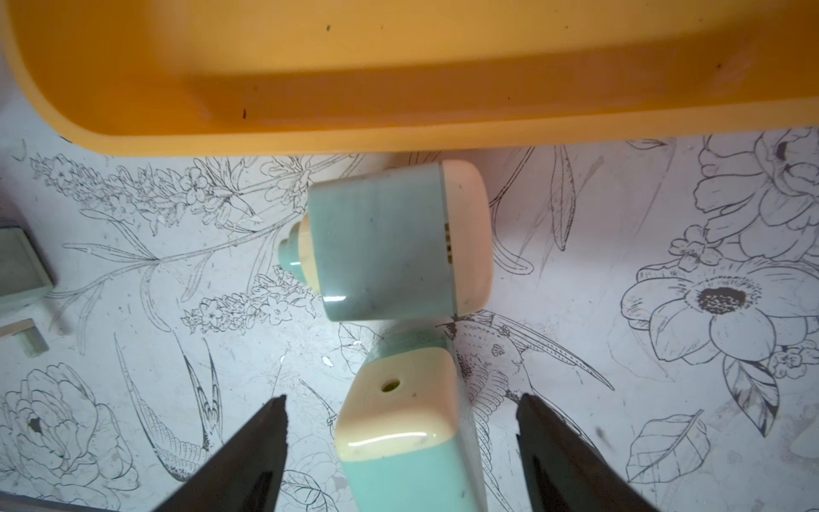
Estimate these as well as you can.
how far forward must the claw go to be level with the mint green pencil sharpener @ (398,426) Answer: roughly 9 mm
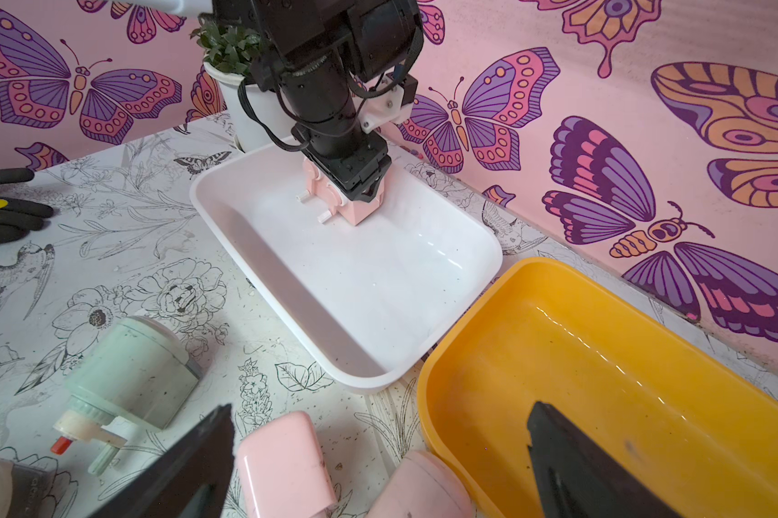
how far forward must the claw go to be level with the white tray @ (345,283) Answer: roughly 277 mm
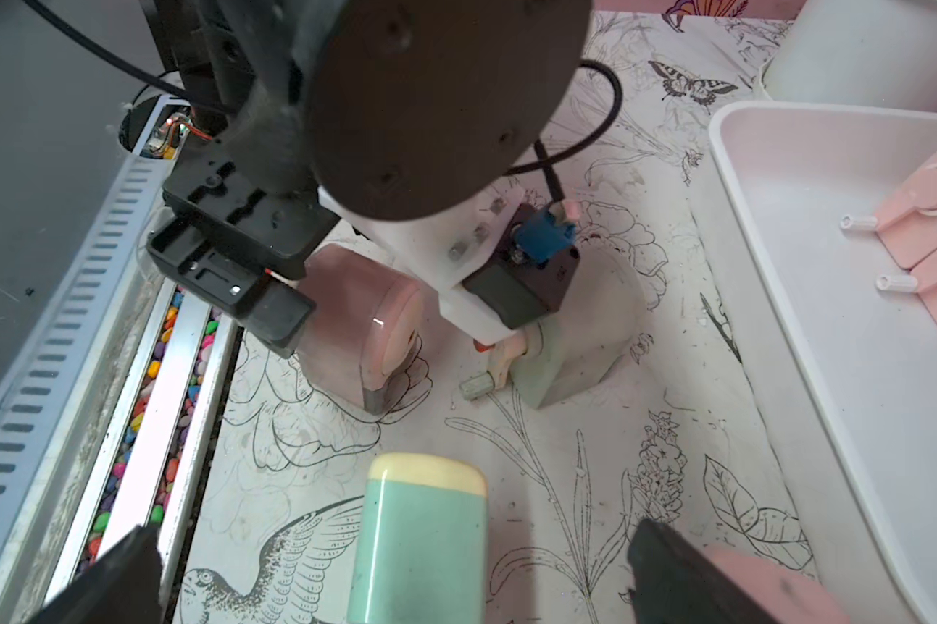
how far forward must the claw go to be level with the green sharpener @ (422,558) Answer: roughly 64 mm
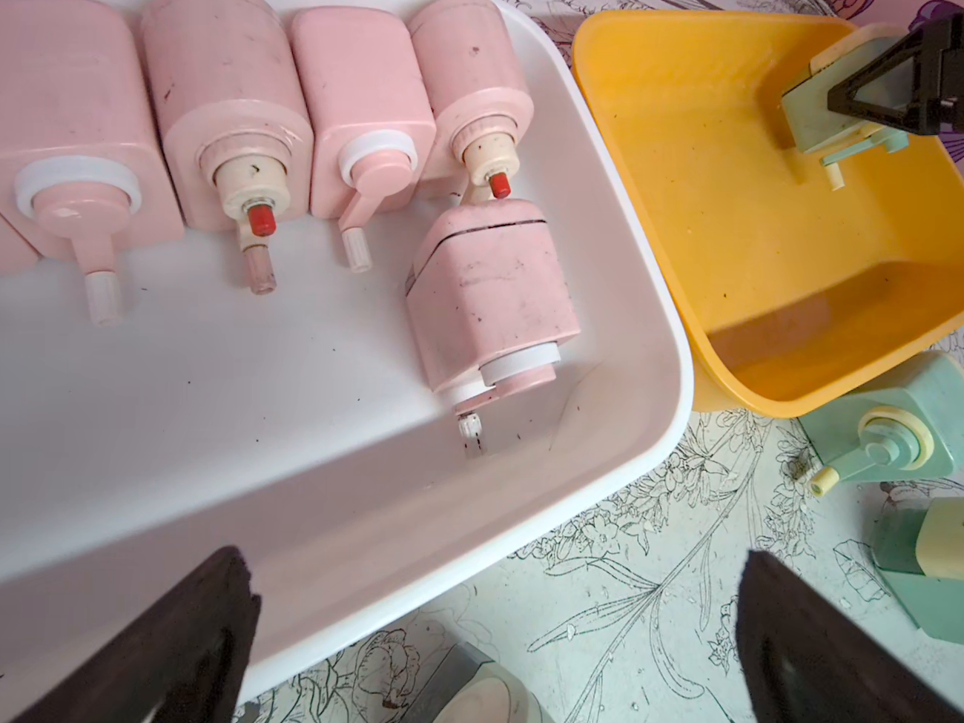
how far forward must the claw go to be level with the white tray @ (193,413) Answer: roughly 110 mm
